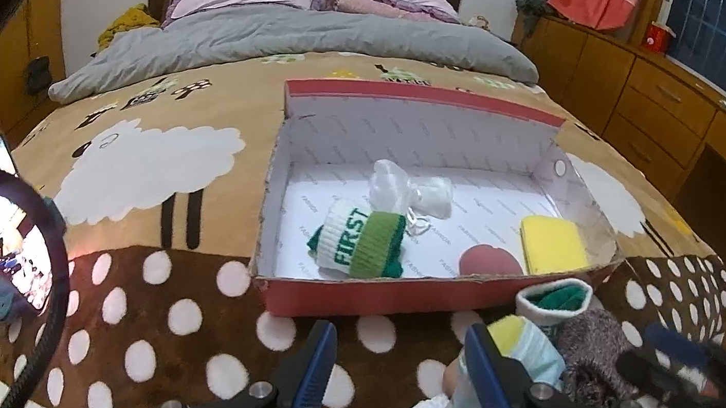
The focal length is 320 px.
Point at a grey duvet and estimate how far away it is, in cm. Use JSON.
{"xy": [309, 36], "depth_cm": 69.7}
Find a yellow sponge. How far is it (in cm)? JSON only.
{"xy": [553, 242], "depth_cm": 25.0}
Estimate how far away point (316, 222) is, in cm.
24.7
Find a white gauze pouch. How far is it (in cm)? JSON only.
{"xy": [406, 190], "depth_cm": 25.3}
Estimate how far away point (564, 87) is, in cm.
147.8
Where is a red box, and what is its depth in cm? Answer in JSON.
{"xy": [360, 301], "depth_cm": 18.7}
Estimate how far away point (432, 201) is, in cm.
26.3
